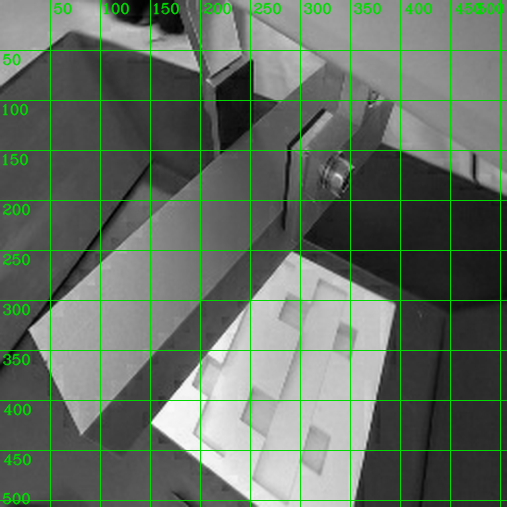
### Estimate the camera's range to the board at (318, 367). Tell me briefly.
Approximately 14.7 inches.

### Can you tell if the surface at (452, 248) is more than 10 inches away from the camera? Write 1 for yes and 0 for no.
1

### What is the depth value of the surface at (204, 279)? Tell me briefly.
Roughly 4.4 inches from the viewpoint.

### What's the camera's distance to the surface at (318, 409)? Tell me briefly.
About 13.5 inches.

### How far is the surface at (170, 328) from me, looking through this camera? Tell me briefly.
Roughly 4.1 inches.

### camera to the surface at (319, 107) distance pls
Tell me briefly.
The camera is 6.1 inches from the surface at (319, 107).

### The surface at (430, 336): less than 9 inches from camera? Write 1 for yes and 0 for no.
0

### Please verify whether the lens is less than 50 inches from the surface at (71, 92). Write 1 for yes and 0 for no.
1

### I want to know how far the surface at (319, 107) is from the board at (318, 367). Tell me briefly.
It comes to 10.8 inches.

